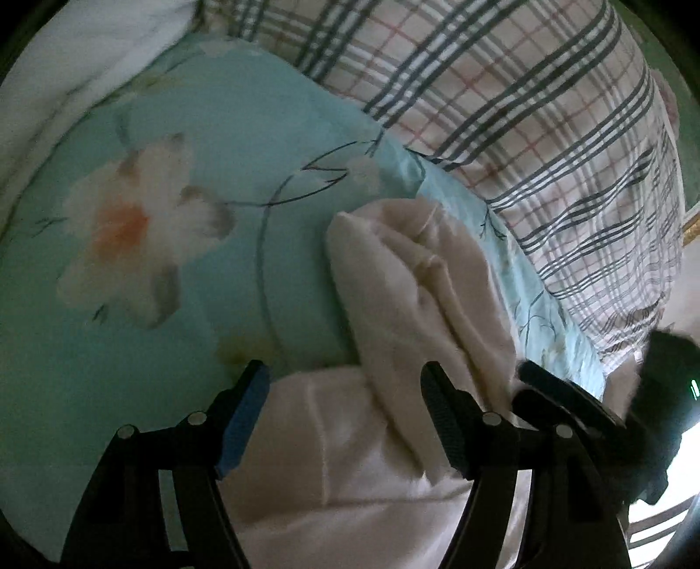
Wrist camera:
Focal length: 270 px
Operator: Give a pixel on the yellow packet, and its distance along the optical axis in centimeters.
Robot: I can't see the yellow packet here.
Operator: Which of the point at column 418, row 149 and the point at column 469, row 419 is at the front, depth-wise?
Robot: The point at column 469, row 419
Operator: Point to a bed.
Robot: column 271, row 272
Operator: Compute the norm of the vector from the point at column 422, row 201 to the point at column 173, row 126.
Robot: About 19.0 cm
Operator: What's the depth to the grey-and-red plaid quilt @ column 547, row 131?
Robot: About 16.3 cm
